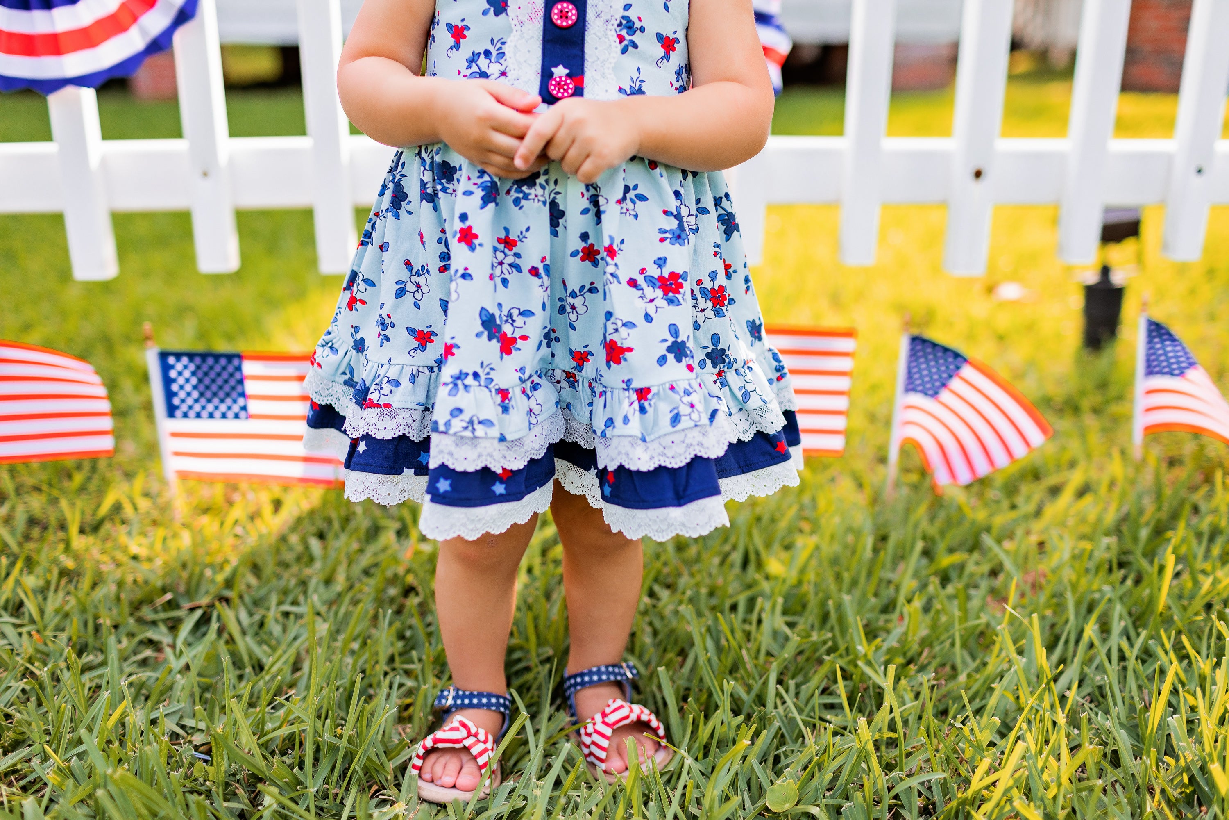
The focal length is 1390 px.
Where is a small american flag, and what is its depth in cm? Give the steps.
Location: (235, 417)
Opposite edges: (151, 380), (341, 466)
Span in pixels = √((341 − 151)² + (466 − 380)²) = 209 px
Real span ≈ 15.3 cm
Distance = focal length × real span / span in pixels = 1390 × 15.3 / 209 = 101.8 cm
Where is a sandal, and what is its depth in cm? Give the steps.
Location: (612, 718)
Opposite edges: (589, 669), (643, 770)
Span in pixels = √((643 − 589)² + (770 − 669)²) = 115 px
Real span ≈ 6.7 cm
Distance = focal length × real span / span in pixels = 1390 × 6.7 / 115 = 81.0 cm
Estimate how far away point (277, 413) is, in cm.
101.9
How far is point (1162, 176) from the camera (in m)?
1.127
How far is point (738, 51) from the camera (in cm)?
74.4
